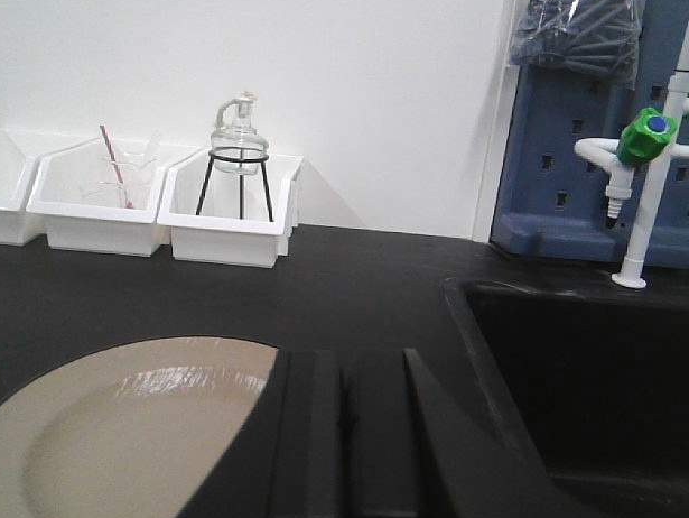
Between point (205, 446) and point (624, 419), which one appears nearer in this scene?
point (205, 446)

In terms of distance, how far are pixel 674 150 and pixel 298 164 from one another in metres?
0.500

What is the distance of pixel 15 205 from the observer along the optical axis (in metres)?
0.679

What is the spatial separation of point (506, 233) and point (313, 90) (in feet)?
1.206

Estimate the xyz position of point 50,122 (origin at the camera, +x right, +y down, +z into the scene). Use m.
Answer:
(-0.458, -0.213, 0.872)

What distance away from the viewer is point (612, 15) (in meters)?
0.730

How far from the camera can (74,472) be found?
0.326m

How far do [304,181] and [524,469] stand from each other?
842 mm

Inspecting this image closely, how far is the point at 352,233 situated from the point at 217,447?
0.561 m

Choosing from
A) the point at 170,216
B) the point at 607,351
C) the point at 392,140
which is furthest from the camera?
the point at 392,140

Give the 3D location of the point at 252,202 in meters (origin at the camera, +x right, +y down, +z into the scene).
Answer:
(-0.139, -0.086, 0.839)

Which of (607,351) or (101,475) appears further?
(607,351)

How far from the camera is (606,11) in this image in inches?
28.70

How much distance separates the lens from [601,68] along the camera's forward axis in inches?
29.57

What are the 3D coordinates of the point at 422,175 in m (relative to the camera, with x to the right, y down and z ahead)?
(0.126, -0.135, 0.891)

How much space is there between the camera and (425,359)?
1.755 feet

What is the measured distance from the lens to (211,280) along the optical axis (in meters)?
0.663

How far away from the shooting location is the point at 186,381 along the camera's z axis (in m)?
0.402

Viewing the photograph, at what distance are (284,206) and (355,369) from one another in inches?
23.49

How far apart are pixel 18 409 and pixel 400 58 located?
2.252ft

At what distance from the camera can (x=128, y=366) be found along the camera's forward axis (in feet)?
1.321

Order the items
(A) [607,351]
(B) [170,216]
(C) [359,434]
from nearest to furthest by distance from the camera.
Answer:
(C) [359,434] → (B) [170,216] → (A) [607,351]

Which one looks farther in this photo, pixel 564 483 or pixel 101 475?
pixel 564 483
